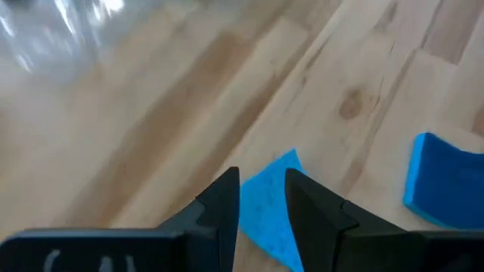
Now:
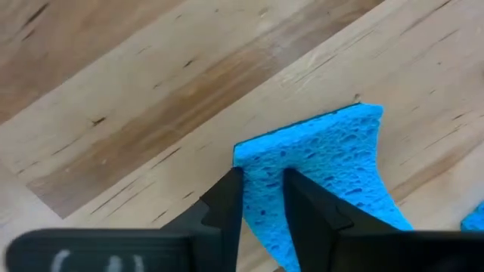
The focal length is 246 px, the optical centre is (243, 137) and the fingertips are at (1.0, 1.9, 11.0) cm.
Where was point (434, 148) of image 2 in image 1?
[342, 163]
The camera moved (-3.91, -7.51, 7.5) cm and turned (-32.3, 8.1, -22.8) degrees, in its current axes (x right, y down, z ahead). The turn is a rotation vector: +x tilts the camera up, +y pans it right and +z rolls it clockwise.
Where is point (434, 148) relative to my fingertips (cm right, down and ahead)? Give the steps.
In image 1: (342, 163)
Lens distortion: small
Without the rotation = (342, 163) rotated by (32.3, -8.1, 22.8) degrees = (319, 54)
Shift in x = 319 − 434 = -115 px
Pixels from centre = 319 − 243 = 76 px
Depth = (focal length × move right − pixels from centre × move ahead) / shift = (246 × (-3.91) − 76 × 7.5) / (-115) = (-961.86 − 570) / (-115) = -1531.86 / (-115) = 13.3 cm
Right of the camera ≈ 10.5 cm
Down from the camera ≈ 0.6 cm
Offset = (right, down, depth) − fingertips = (10.5, 0.6, 13.3) − (1.0, 1.9, 11.0) = (9.5, -1.3, 2.3) cm
Would closing now pinch that exact spot? no
